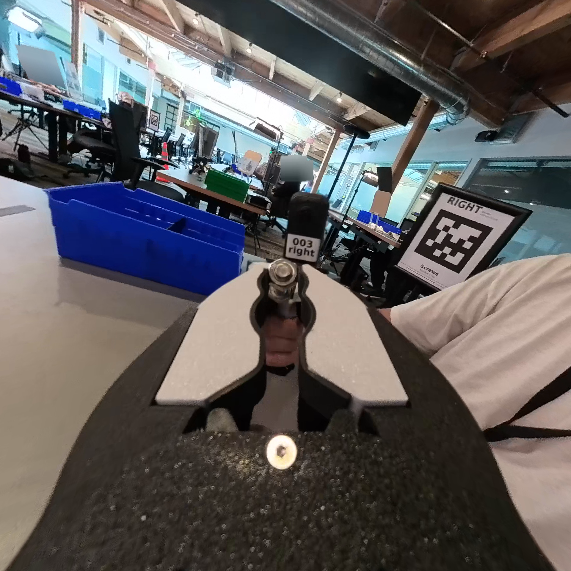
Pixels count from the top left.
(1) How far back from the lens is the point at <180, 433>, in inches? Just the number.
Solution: 2.2
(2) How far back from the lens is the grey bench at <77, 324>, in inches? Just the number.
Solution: 11.2
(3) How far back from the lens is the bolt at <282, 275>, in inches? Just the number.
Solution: 5.3
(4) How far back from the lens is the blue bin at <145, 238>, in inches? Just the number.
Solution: 14.7
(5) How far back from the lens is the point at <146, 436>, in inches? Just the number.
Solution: 2.2
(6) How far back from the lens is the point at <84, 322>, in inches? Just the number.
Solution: 11.5
